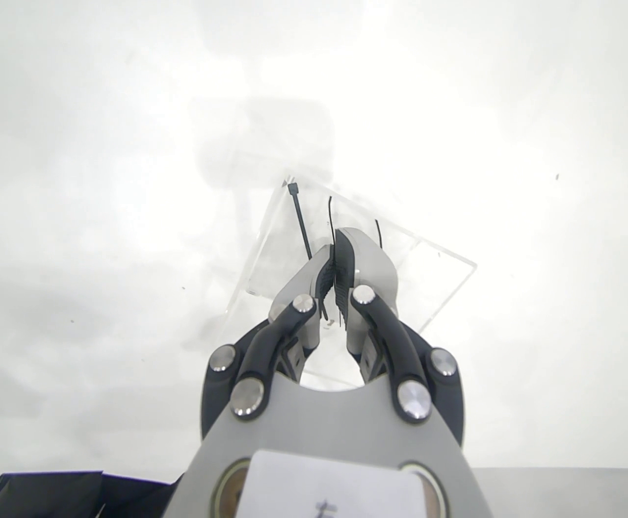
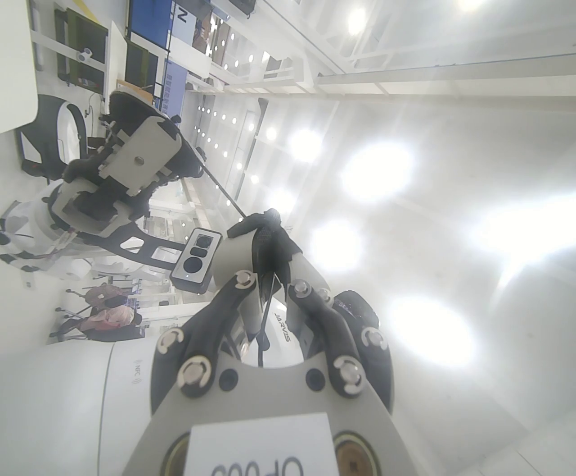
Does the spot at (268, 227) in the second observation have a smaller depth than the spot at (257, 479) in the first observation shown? No.
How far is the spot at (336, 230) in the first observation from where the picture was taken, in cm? 12.2
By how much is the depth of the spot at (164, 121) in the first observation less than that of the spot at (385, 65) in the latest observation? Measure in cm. 347.3
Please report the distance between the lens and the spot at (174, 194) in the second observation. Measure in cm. 617.9
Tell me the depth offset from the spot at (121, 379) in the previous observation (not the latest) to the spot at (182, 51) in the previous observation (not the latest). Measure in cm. -7.4
